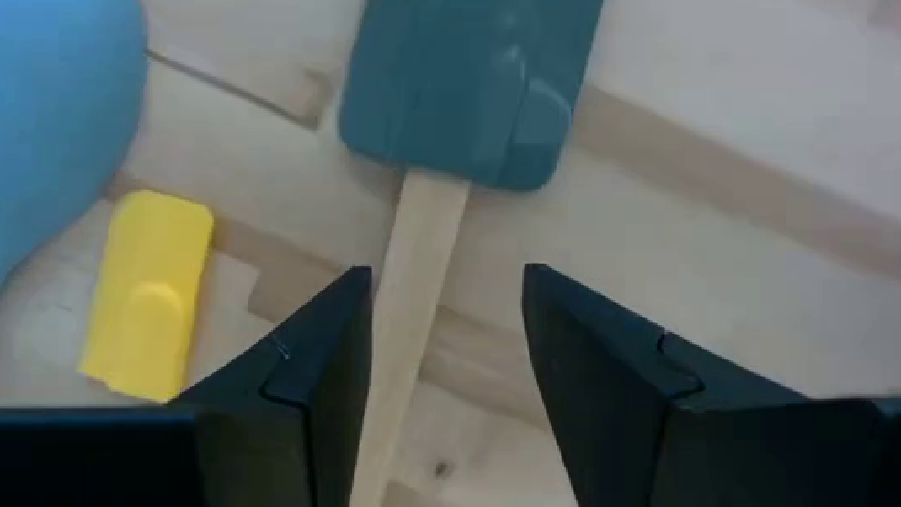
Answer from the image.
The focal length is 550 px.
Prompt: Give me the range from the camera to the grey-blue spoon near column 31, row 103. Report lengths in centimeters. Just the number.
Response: 15.2

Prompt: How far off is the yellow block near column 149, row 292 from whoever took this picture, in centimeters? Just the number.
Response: 15.6

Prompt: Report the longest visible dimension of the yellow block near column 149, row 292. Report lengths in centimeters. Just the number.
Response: 5.9

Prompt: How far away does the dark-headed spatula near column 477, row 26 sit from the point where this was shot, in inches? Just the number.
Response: 5.6

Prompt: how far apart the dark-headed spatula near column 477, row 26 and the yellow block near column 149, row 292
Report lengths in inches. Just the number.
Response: 4.6

